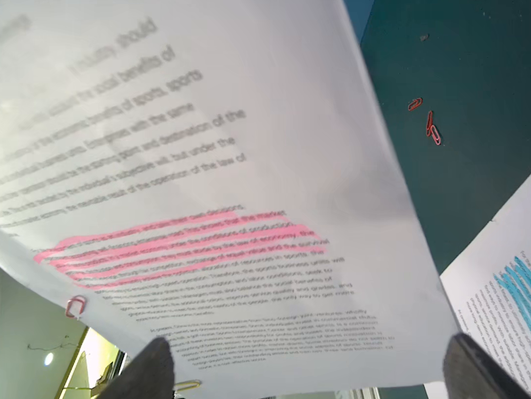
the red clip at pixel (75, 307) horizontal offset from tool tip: 13.0 centimeters left
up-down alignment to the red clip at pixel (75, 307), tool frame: 6.0 centimeters down
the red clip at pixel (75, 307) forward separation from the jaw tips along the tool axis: 7.1 centimeters
